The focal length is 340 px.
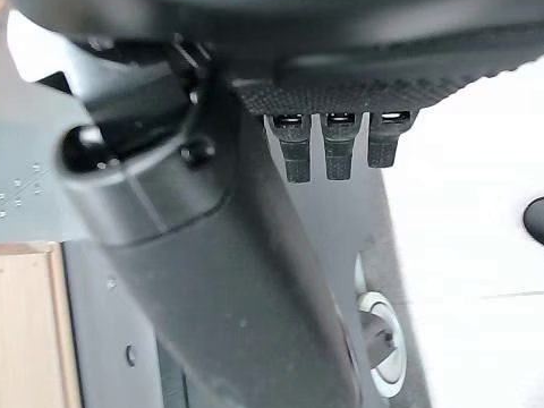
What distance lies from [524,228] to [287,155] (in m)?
0.444

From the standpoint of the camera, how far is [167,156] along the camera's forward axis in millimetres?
56

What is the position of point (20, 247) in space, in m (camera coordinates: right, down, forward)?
(-0.186, 0.033, 0.268)

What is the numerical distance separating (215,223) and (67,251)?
22.8 cm

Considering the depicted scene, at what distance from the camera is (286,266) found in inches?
2.80

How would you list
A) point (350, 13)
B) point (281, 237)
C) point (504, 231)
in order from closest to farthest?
point (350, 13) → point (281, 237) → point (504, 231)

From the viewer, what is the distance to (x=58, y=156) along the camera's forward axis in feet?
0.193

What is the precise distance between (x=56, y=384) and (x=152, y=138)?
0.270 meters

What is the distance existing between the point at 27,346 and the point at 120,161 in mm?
262

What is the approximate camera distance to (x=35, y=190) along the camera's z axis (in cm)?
27.8

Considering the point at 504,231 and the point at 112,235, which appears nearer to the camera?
the point at 112,235

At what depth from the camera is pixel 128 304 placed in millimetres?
217

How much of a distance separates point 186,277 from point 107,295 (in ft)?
0.601

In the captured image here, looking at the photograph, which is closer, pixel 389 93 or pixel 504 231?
pixel 389 93

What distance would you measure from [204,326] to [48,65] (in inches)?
2.08

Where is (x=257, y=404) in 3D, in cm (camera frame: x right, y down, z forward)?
(-0.4, 5.1, 8.5)

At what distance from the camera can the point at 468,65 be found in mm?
59

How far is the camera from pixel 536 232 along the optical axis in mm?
428

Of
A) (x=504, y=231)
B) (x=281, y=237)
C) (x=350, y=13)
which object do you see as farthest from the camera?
(x=504, y=231)

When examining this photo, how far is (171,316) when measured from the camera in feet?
0.227

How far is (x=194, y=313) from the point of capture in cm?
6.9

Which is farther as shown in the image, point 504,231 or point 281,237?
point 504,231

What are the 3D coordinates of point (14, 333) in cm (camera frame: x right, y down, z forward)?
(-17.8, 9.0, 24.7)
